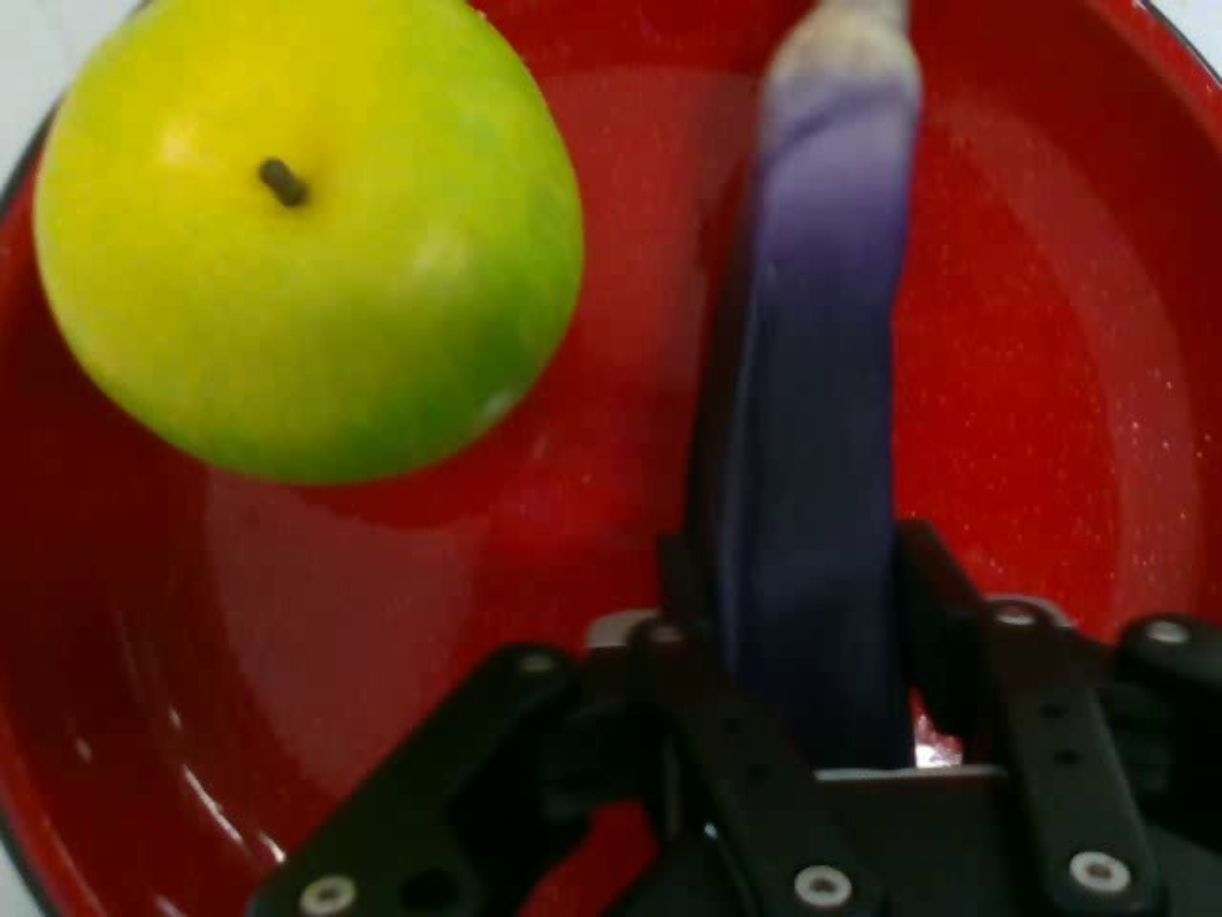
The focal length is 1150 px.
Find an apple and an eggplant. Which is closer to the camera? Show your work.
Apple: at (308, 232), depth ≈ 16.1 cm
Eggplant: at (818, 476), depth ≈ 18.1 cm
Compare the depths: 16.1 < 18.1
Answer: apple
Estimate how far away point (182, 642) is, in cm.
21.2
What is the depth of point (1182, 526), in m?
0.213
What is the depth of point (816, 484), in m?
0.181
